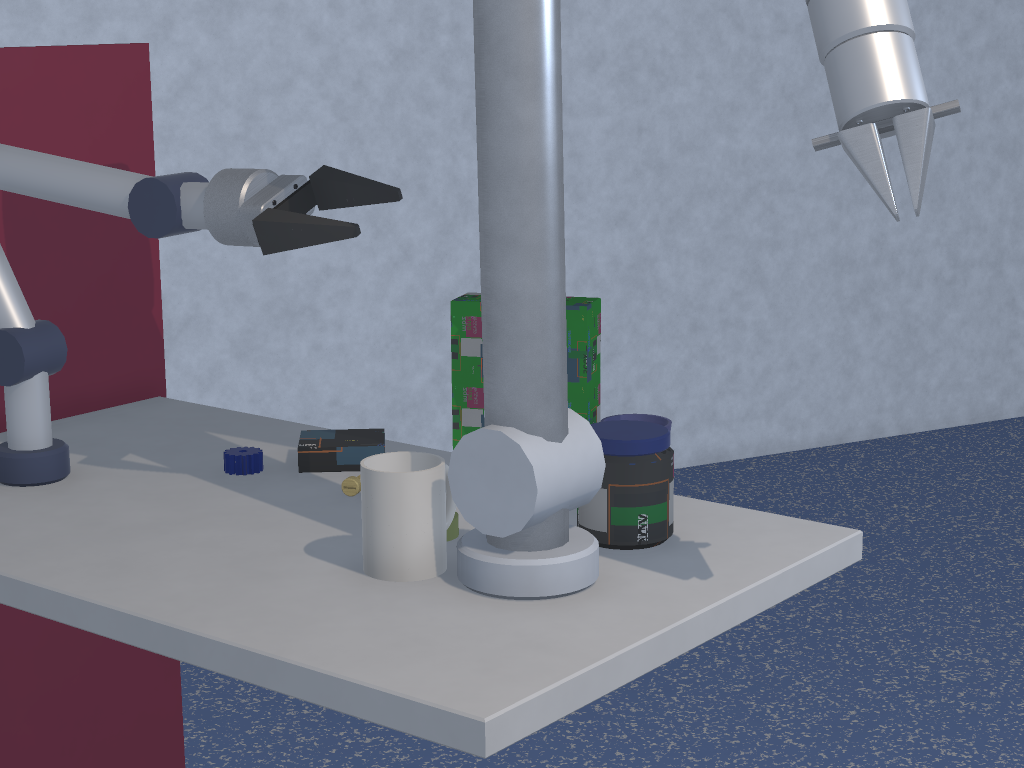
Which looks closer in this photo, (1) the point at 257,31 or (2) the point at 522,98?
(2) the point at 522,98

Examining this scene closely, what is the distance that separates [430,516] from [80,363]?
77.8 cm

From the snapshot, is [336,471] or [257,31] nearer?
[336,471]

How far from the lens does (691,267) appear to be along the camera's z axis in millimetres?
5176

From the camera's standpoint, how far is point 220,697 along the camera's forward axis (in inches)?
140.88

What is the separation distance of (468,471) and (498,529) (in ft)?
0.18

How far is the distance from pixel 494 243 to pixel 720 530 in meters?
0.39

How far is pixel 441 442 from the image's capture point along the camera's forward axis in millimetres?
4897

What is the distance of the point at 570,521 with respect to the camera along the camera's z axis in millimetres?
1696

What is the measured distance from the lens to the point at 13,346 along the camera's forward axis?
5.913ft

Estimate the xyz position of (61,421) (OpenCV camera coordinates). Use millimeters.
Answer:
(-533, 44, 2118)

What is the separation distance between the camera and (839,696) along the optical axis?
3.56 m

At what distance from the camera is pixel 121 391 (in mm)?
2199

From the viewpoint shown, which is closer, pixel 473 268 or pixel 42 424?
pixel 42 424

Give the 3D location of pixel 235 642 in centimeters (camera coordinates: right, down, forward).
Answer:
(-21.4, 20.0, 138.4)

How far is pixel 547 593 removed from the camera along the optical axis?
4.829 ft

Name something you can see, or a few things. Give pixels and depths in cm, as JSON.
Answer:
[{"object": "bolt", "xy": [351, 485], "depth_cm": 178.3}, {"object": "gear", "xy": [243, 461], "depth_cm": 186.6}]

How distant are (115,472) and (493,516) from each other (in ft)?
1.89
